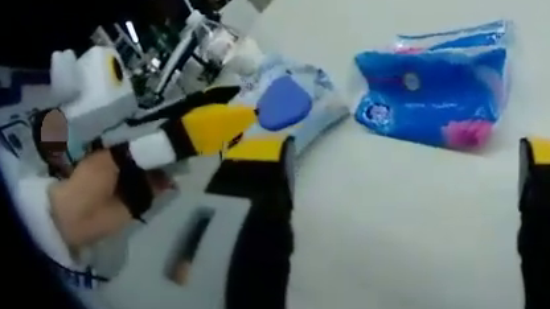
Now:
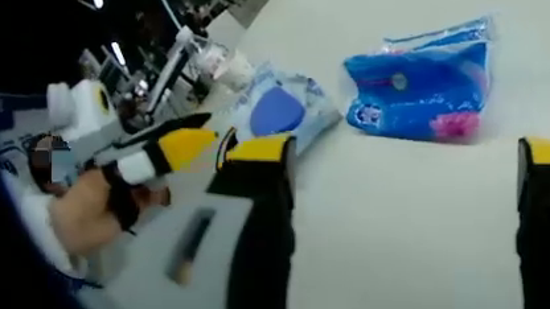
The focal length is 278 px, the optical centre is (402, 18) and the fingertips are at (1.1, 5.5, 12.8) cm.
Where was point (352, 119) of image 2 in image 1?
[360, 116]
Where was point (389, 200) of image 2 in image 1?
[393, 204]
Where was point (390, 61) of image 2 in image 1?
[403, 59]
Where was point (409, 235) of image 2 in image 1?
[411, 242]
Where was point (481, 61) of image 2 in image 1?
[500, 68]
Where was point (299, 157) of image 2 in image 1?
[300, 156]
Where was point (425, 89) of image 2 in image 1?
[437, 91]
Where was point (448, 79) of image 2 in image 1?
[463, 84]
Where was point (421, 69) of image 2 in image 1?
[435, 70]
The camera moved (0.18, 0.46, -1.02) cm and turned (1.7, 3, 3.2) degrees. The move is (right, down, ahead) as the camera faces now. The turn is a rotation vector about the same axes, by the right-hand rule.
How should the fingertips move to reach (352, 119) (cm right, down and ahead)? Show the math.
In image 1: (360, 116)
Lens distortion: too large to triangulate
Depth by eye ≈ 24.0 cm
Right of the camera ≈ -4.6 cm
Down from the camera ≈ 9.3 cm
From the fingertips = (right, down, depth) - fingertips = (-4.6, 9.3, 24.0) - (1.1, 5.5, 12.8) = (-5.7, 3.8, 11.2) cm
If I closed now, would that point be between the fingertips? no
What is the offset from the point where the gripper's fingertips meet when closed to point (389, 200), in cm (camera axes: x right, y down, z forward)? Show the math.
In image 1: (393, 204)
Lens distortion: too large to triangulate
Depth by eye ≈ 17.3 cm
Right of the camera ≈ -1.0 cm
Down from the camera ≈ 13.5 cm
From the fingertips = (right, down, depth) - fingertips = (-1.0, 13.5, 17.3) - (1.1, 5.5, 12.8) = (-2.1, 8.0, 4.5) cm
If I closed now, would that point be between the fingertips? no
